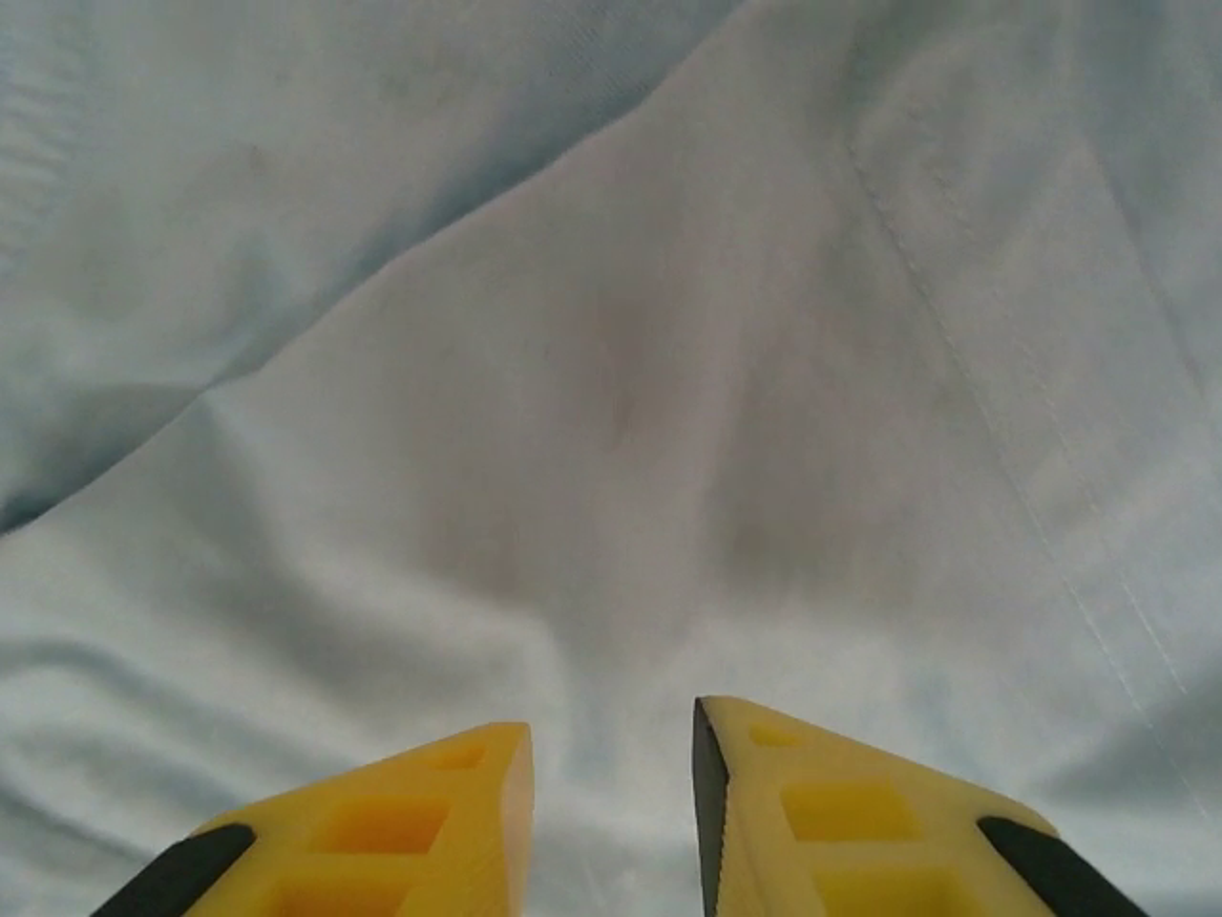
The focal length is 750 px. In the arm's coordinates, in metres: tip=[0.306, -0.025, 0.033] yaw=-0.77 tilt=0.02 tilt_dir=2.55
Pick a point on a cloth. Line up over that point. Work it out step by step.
Cloth: at (804, 402)
Where the gripper would land: (615, 628)
Offset right in the picture ~ 0.025 m
Offset up in the picture ~ 0.036 m
Picture right, in the arm's axes = (cos(yaw), sin(yaw)) = (cos(-0.77), sin(-0.77)) = (0.718, -0.696)
Picture up, in the arm's axes = (-sin(yaw), cos(yaw)) = (0.696, 0.718)
Move = offset right * picture right + offset up * picture up = 0.025 * (0.718, -0.696) + 0.036 * (0.696, 0.718) = (0.043, 0.008) m
Target = tip + move = (0.306, -0.025) + (0.043, 0.008) = (0.349, -0.017) m
Length of the move = sqrt(0.043**2 + 0.008**2) = 0.044 m
Already lined up (within 0.02 m)? 0.044 >= 0.02, so no
